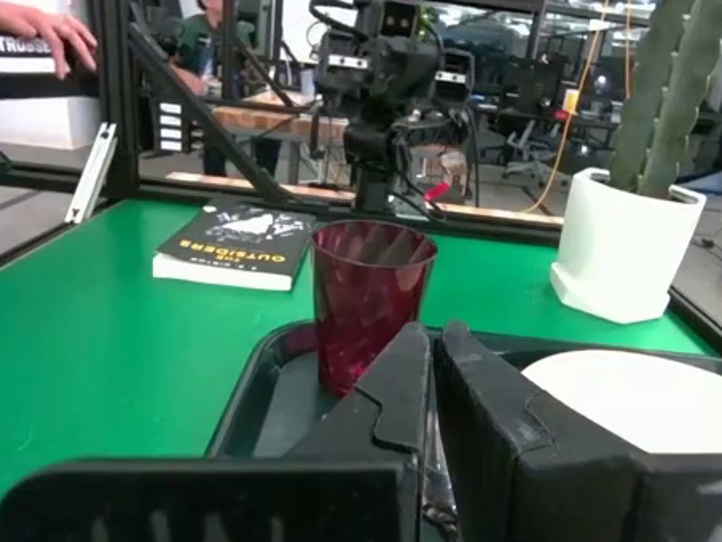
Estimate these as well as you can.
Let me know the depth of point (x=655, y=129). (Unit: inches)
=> About 19.5 in
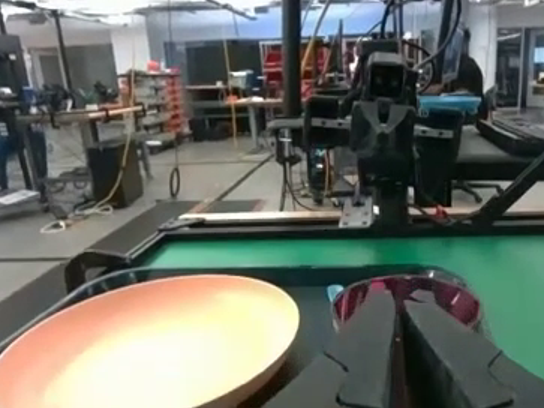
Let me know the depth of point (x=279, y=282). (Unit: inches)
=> About 19.7 in
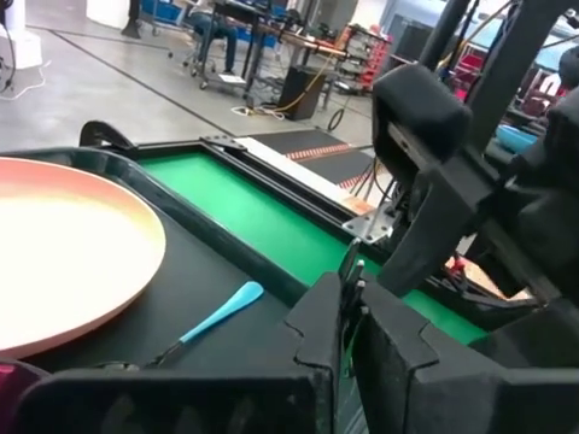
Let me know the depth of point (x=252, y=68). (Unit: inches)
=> About 169.2 in
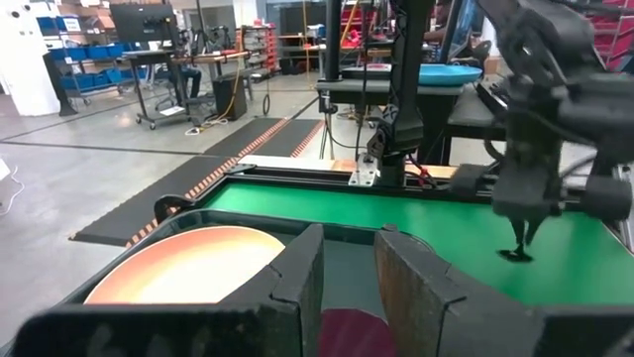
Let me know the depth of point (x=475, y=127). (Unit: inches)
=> About 34.6 in
